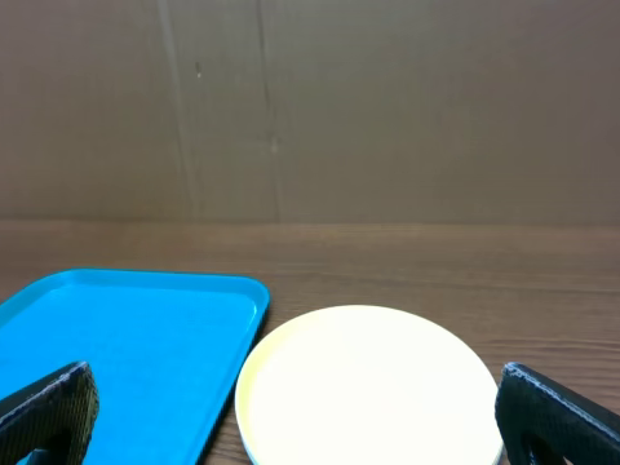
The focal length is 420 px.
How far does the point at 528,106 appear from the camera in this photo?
0.53m

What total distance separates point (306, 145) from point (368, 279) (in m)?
0.22

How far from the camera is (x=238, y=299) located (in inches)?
18.15

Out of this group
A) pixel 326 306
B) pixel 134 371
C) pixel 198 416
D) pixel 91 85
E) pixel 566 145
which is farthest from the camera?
pixel 91 85

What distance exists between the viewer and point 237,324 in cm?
42.1

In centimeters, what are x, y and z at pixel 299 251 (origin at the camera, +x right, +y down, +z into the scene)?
(-1.5, 2.5, 56.5)

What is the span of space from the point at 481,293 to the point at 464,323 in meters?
0.06

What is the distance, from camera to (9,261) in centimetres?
59.0

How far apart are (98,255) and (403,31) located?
0.51 meters

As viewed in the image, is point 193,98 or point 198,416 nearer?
point 198,416

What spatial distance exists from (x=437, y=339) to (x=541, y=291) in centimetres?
17.3

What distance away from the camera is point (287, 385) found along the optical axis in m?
0.33

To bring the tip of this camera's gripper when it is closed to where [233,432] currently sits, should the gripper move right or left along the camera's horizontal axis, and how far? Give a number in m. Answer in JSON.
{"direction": "left", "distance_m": 0.052}

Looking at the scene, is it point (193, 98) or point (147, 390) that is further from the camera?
point (193, 98)

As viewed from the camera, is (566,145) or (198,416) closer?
(198,416)

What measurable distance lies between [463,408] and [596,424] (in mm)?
255

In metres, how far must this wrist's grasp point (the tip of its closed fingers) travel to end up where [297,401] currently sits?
0.24

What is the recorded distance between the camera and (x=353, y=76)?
0.55 meters

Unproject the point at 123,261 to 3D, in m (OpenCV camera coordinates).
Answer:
(-0.258, 0.040, 0.569)

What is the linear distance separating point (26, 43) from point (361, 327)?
65.1 centimetres

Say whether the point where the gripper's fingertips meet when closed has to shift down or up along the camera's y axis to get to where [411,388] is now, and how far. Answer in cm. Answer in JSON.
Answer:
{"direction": "down", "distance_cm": 8.5}

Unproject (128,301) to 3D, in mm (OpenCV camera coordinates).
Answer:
(-206, 79, 468)

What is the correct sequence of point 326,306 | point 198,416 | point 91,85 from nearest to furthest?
point 198,416 → point 326,306 → point 91,85

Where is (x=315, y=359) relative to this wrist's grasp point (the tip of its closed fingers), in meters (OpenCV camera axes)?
(0.008, 0.072, 0.257)

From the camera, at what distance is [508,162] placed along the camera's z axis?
0.56m

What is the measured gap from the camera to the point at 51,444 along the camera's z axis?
0.08 meters

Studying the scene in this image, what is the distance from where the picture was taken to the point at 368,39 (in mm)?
528
